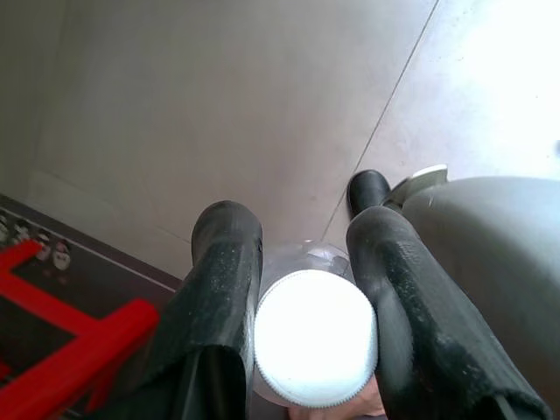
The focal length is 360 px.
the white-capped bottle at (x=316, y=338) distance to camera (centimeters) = 6.9
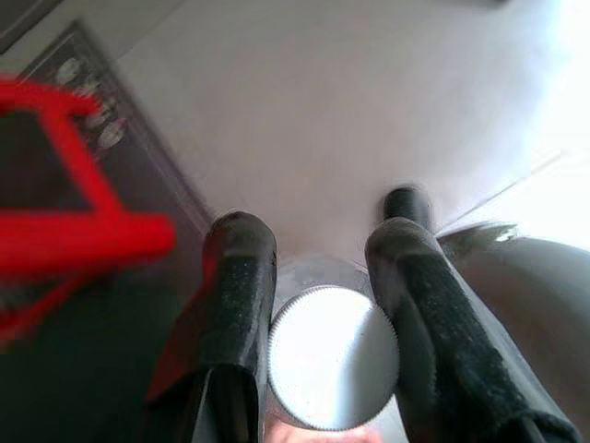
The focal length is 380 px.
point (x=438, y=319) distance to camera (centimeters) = 6.2
